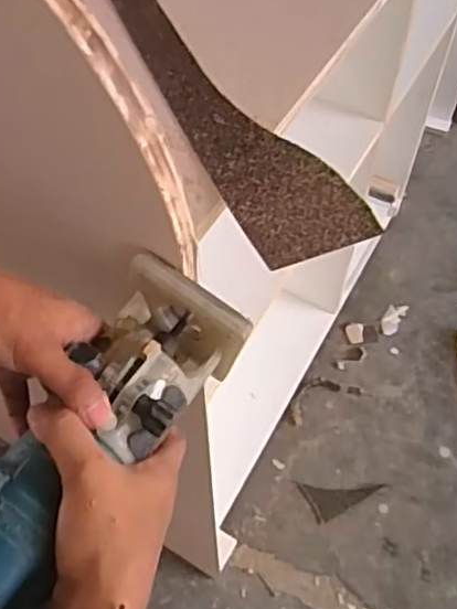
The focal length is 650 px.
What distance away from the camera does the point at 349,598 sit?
3.961 ft

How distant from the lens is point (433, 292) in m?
1.574

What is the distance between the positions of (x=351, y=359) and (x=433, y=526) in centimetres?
36.8

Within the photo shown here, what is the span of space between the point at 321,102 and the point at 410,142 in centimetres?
59.3

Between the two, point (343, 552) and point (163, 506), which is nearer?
point (163, 506)

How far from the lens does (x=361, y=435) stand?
137.2cm

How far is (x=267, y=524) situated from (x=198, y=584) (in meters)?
0.164

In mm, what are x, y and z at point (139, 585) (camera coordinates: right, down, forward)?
(-44, 139, 337)

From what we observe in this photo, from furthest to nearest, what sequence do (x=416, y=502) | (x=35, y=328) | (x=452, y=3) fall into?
(x=416, y=502) → (x=452, y=3) → (x=35, y=328)

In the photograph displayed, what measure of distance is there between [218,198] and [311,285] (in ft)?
3.130

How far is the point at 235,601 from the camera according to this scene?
1.202 m

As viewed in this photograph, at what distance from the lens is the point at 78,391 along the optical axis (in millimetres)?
362

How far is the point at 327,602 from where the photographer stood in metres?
1.203

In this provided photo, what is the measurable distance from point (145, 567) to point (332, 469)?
103.3cm

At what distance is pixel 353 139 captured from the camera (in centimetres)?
99.5

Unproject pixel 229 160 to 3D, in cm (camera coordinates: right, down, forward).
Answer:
(0.0, -11.6, 51.1)

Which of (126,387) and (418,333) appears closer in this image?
(126,387)

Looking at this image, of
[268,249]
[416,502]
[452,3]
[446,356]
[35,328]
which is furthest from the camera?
[446,356]

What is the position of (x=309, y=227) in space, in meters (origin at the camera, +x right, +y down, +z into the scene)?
(0.058, -0.055, 0.462)

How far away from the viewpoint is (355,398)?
4.642 feet

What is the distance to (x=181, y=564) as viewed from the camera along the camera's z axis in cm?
122.9

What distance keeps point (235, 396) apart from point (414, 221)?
2.397 ft

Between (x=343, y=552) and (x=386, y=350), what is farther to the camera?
(x=386, y=350)
